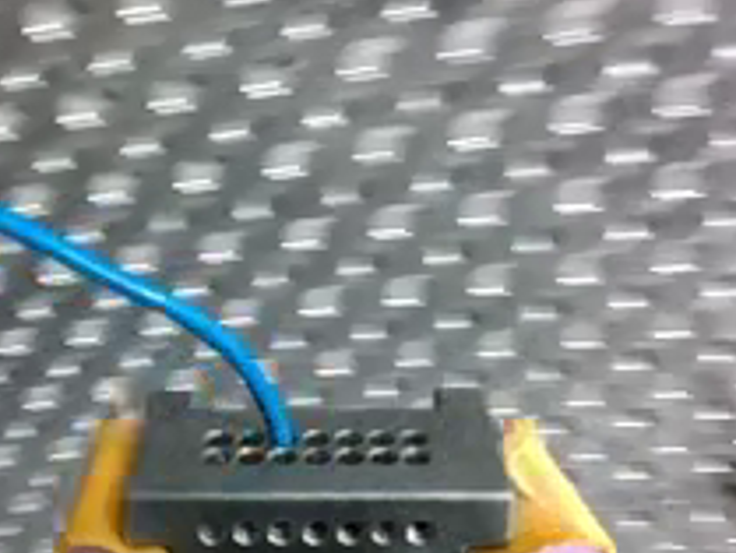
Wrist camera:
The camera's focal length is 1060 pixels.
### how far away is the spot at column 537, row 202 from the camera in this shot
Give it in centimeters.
23.1 centimeters.

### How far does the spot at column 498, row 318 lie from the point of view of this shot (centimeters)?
25.2 centimeters.

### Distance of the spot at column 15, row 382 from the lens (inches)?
10.6 inches.

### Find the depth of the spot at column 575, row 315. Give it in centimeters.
25.1 centimeters.

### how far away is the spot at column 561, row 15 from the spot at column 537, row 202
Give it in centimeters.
4.3 centimeters.

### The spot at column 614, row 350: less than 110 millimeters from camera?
No.

